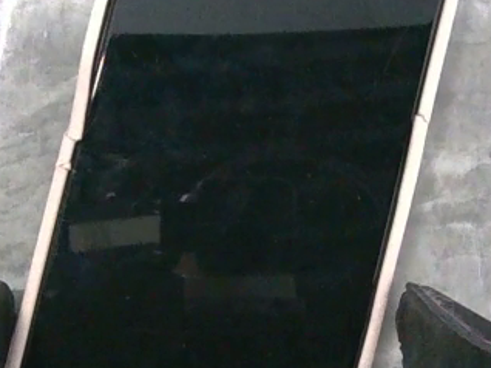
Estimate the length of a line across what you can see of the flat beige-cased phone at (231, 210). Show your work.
Physical size ≈ 8.0 cm
Edges: (55, 166), (398, 252)
Apparent size = √((398 - 55)² + (252 - 166)²) = 354 px
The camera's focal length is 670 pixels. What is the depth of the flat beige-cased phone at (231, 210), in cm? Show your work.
Distance = focal length · physical size / apparent size = 670 · 8.0 / 354 = 15.1 cm
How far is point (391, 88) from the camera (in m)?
0.15
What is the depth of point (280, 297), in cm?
15.0
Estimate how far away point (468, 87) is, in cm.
15.7
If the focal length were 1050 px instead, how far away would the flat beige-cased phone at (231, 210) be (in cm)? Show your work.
Distance = focal length · physical size / apparent size = 1050 · 8.0 / 354 = 23.7 cm
